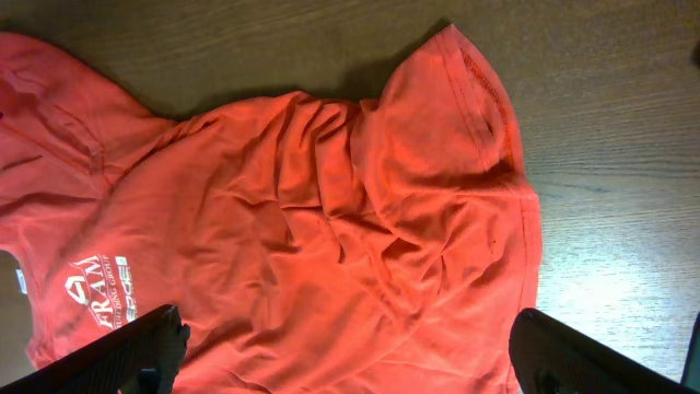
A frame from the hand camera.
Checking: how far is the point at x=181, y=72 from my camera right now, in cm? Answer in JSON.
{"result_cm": 32.3}
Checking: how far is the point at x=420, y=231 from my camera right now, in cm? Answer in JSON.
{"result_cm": 29.9}
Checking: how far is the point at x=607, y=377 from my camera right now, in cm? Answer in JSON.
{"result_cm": 6.2}
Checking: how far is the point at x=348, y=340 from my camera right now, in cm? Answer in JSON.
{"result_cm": 36.4}
